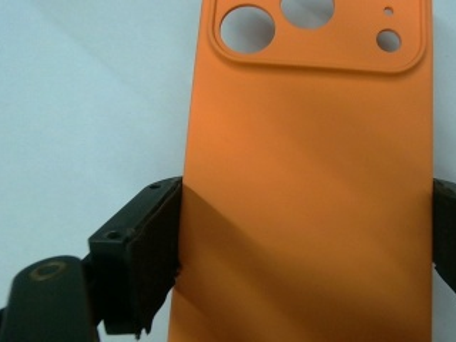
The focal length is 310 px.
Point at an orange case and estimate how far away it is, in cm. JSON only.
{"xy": [305, 231], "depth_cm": 8.0}
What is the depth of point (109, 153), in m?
0.127
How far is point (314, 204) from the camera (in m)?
0.080
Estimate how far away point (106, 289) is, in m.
0.059
